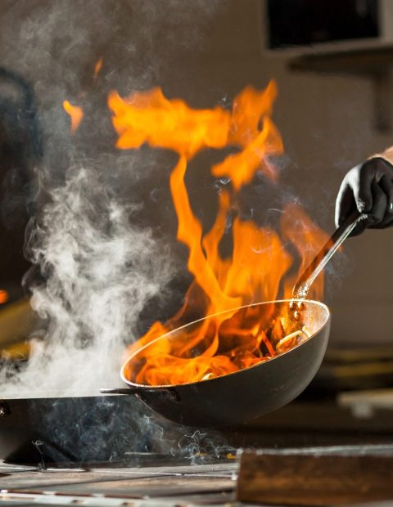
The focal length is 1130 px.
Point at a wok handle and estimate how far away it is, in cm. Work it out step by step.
Location: (326, 254)
Edge pixels: (293, 296), (358, 211)
Apparent size = sqrt((358 - 293)^2 + (296 - 211)^2) = 107 px
Physical size ≈ 15.5 cm
Depth = focal length * physical size / apparent size = 1130 * 15.5 / 107 = 163.7 cm
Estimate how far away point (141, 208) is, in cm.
185.8
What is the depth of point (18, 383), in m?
1.906
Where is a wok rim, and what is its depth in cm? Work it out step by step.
Location: (232, 373)
Edge pixels: (122, 379), (328, 307)
Apparent size = sqrt((328 - 122)^2 + (379 - 307)^2) = 218 px
Physical size ≈ 29.0 cm
Depth = focal length * physical size / apparent size = 1130 * 29.0 / 218 = 150.3 cm
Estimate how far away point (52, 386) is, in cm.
185.9
